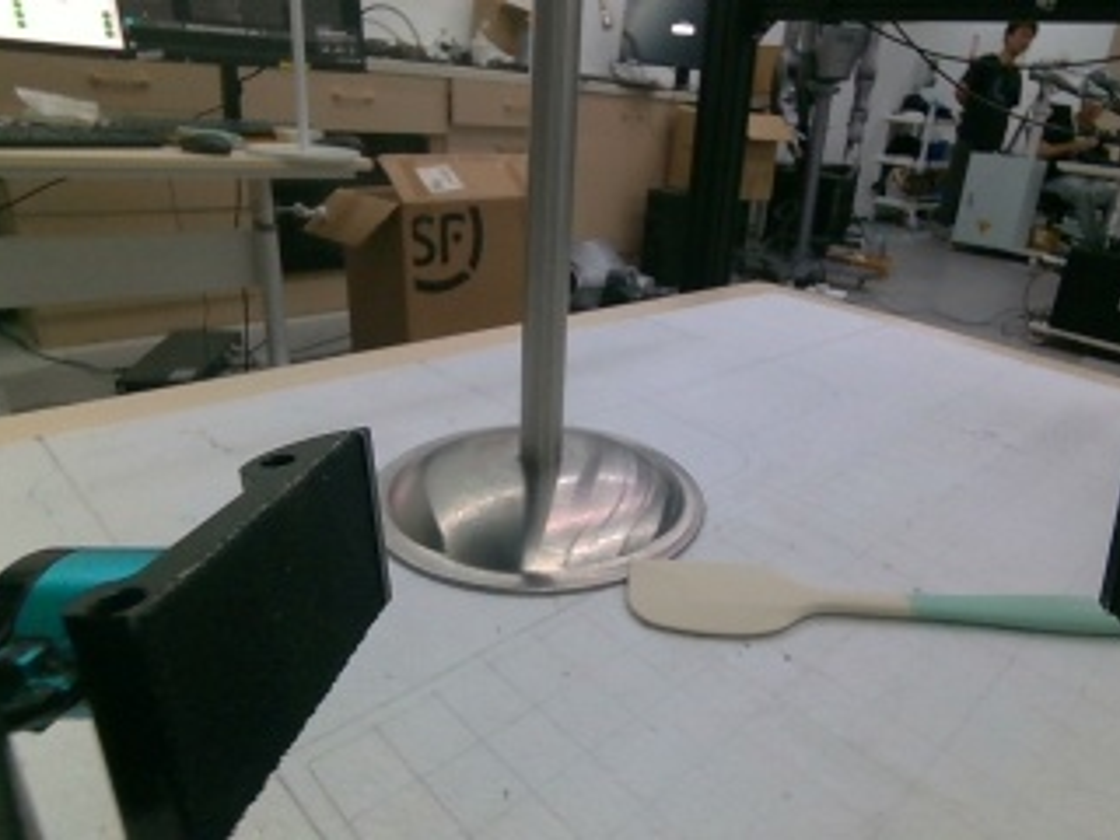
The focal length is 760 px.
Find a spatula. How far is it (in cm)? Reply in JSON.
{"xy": [691, 596], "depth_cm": 28.7}
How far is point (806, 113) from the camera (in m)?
3.895
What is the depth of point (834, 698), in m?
0.245
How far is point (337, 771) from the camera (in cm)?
20.0
